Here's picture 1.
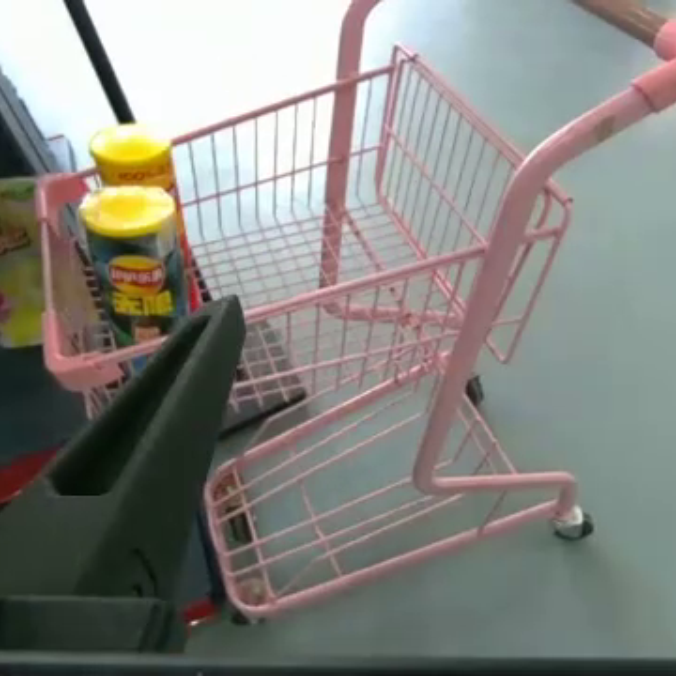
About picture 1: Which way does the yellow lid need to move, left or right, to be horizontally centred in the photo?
Right.

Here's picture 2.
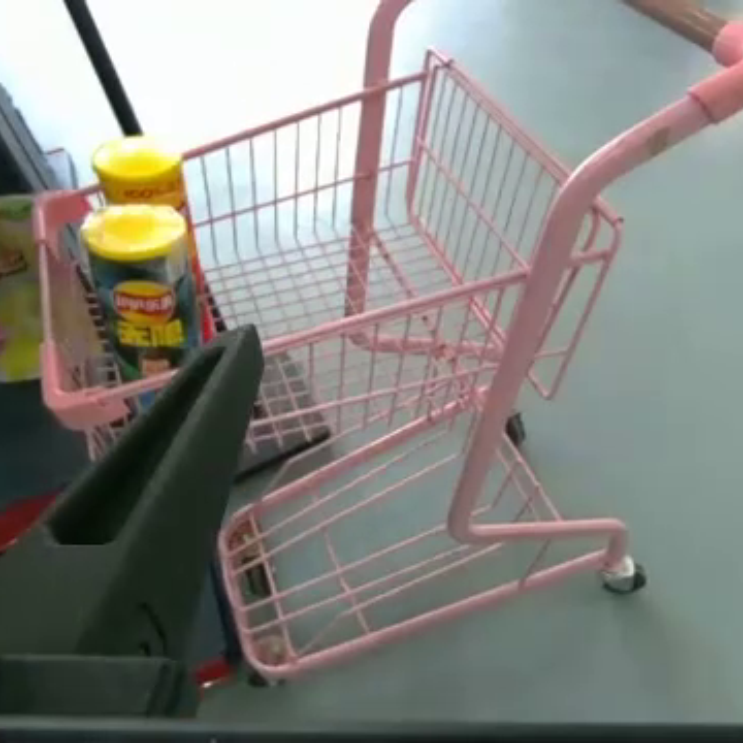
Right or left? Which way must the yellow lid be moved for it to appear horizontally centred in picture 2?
Right.

